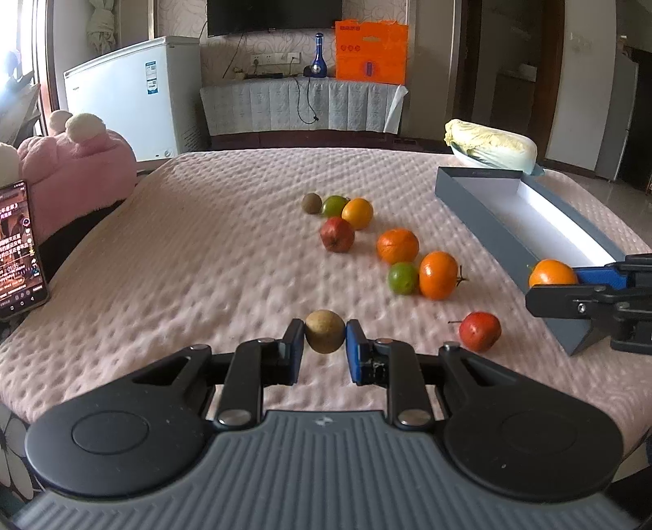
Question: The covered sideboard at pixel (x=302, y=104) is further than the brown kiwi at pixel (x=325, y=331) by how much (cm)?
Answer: 147.4 centimetres

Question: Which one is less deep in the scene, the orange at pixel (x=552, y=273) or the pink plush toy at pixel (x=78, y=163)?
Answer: The orange

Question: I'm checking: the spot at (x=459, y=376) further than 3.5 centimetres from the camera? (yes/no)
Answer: Yes

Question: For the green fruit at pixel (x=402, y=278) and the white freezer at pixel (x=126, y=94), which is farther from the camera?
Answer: The white freezer

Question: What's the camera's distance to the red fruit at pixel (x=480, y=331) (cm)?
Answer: 19.1 centimetres

